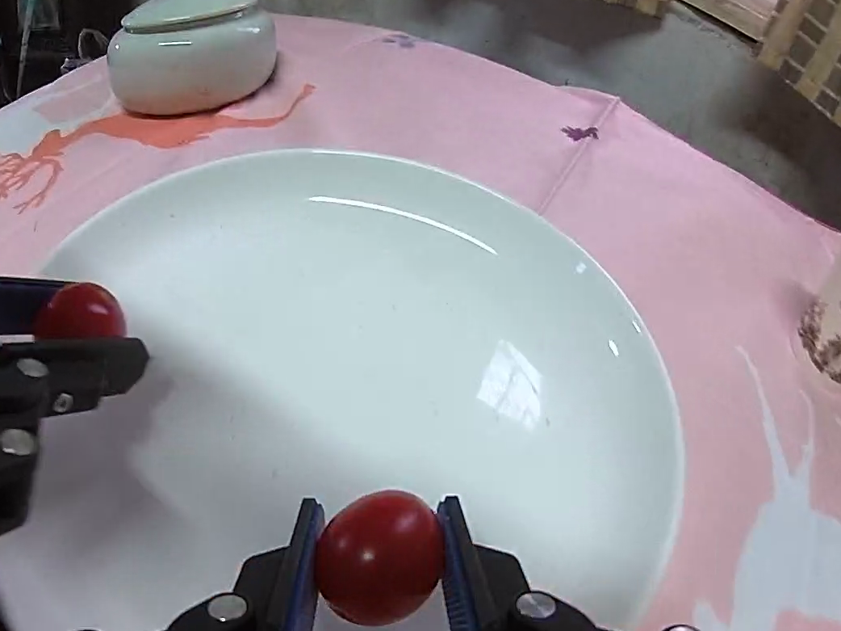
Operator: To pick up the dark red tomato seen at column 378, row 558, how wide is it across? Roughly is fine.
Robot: 3 centimeters
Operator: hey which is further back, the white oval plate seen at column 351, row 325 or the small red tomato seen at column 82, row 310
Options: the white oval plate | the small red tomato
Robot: the white oval plate
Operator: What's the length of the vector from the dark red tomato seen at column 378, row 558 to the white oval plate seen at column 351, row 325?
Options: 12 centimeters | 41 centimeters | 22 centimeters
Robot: 12 centimeters
